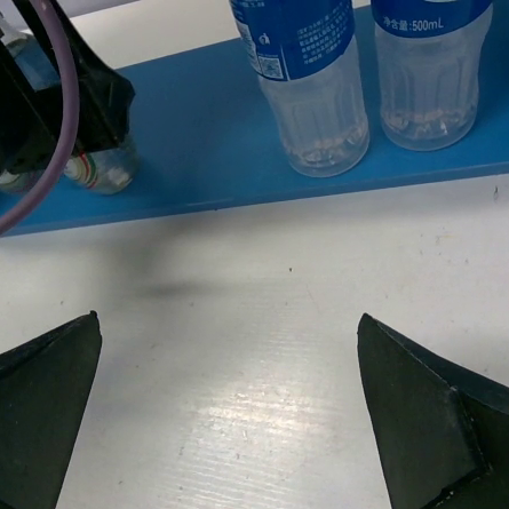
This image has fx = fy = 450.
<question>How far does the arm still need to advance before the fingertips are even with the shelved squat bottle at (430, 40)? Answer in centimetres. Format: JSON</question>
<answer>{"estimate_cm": 16.9}</answer>
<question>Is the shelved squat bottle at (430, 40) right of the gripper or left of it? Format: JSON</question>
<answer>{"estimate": "right"}</answer>
